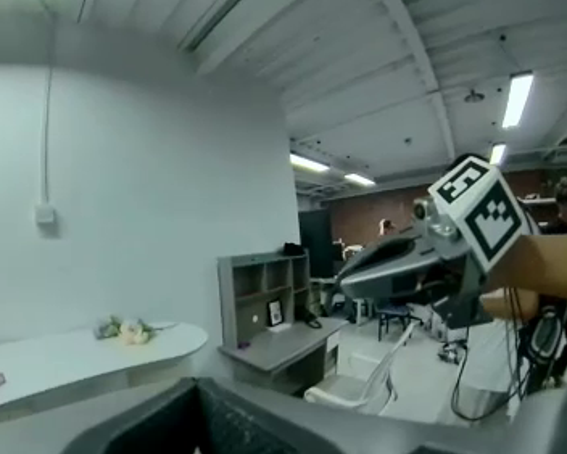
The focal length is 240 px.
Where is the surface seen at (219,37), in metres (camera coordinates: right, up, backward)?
(-0.336, 1.309, -1.447)

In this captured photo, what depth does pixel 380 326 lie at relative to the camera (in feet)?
10.711

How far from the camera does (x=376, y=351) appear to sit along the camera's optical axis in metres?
2.769

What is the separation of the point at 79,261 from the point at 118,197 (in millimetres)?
384

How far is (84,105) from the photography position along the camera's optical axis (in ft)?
3.038

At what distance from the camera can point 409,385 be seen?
2.064 m

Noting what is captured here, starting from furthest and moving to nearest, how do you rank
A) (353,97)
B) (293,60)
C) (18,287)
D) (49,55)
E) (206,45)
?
1. (353,97)
2. (293,60)
3. (206,45)
4. (49,55)
5. (18,287)

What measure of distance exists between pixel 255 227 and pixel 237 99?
1.023 metres

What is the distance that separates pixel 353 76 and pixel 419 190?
3.633 metres

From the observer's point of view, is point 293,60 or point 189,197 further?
point 293,60

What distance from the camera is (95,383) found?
509 mm

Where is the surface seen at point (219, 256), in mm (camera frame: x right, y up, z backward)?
(-394, -186, -1493)

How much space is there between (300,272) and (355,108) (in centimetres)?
206.5

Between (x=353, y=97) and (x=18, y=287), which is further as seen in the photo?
(x=353, y=97)

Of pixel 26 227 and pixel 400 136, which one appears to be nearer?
pixel 26 227

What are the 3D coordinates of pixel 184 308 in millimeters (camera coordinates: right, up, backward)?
(-548, -467, -1252)

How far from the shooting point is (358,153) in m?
4.346

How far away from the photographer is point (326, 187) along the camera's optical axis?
207.45 inches

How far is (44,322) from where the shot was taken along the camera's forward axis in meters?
0.665

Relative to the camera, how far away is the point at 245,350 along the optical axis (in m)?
1.373

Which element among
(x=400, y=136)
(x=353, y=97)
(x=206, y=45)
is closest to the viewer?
(x=206, y=45)

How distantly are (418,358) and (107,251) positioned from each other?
324.5cm

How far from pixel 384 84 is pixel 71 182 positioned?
282.4cm
